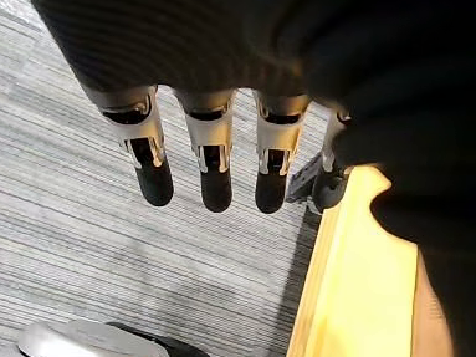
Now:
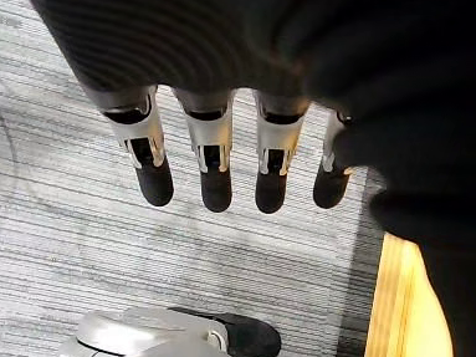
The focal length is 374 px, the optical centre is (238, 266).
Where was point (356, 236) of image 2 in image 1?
[287, 274]
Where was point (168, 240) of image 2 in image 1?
[99, 255]
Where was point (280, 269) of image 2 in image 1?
[212, 297]
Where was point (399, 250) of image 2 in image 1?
[319, 288]
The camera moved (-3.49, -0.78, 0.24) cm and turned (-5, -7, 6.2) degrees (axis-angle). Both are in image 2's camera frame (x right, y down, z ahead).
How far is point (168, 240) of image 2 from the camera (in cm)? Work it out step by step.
Match in image 1: (99, 255)
Lens distortion: small
Without the rotation = (99, 255) rotated by (5, 7, -6.2) degrees = (146, 235)
Shift in x = 146 - 168 = -22 px
Pixels from centre = 146 - 238 = -92 px
Depth = (focal length * move right - pixels from centre * move ahead) / shift = (374 * (-3.49) - (-92) * 0.24) / (-22) = (-1305.26 - (-22.08)) / (-22) = -1283.18 / (-22) = 58.3 cm
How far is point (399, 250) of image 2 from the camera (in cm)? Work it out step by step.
Match in image 1: (319, 288)
Lens distortion: small
Without the rotation = (319, 288) rotated by (5, 7, -6.2) degrees = (368, 244)
Shift in x = 368 - 399 = -31 px
Pixels from centre = 368 - 238 = 130 px
Depth = (focal length * move right - pixels from centre * move ahead) / shift = (374 * (-3.49) - 130 * 0.24) / (-31) = (-1305.26 - 31.2) / (-31) = -1336.46 / (-31) = 43.1 cm
